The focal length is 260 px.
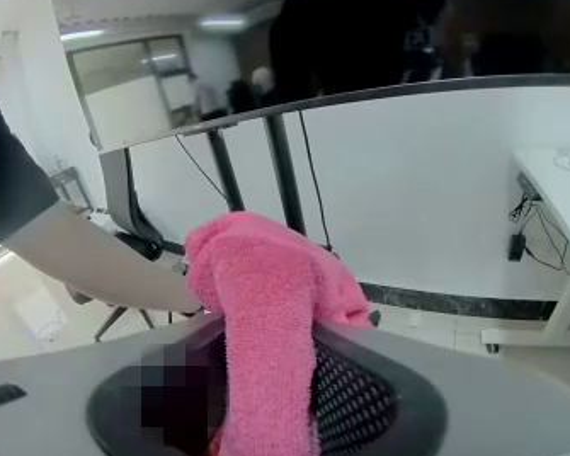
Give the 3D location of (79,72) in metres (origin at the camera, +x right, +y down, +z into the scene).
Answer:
(-0.684, -0.493, 0.603)

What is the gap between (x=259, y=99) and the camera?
37.7 centimetres

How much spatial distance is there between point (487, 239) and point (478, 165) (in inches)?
11.44

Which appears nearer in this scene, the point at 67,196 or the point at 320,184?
the point at 320,184

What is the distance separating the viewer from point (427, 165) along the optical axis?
800 mm

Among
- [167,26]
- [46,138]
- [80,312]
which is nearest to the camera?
[167,26]

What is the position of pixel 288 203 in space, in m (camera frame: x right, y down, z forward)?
(0.009, -0.064, 0.667)

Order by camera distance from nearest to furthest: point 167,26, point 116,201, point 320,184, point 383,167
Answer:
1. point 167,26
2. point 383,167
3. point 320,184
4. point 116,201

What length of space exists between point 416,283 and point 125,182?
4.956 ft

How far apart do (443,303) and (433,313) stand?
72mm

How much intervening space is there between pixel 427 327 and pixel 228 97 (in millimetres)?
1200

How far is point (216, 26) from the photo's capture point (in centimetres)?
33.4

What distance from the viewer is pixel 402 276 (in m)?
1.119

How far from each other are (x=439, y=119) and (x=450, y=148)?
0.102 m

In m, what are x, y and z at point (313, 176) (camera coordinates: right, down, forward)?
(0.120, -0.211, 1.032)

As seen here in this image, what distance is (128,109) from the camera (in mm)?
561

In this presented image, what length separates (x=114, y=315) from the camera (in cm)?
162.3

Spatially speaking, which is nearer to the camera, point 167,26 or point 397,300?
point 167,26

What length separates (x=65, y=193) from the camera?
7.473 ft

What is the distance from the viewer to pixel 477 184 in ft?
2.445

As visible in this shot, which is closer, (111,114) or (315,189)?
(111,114)

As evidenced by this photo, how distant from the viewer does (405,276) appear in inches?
43.65

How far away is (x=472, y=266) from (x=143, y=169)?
6.420ft
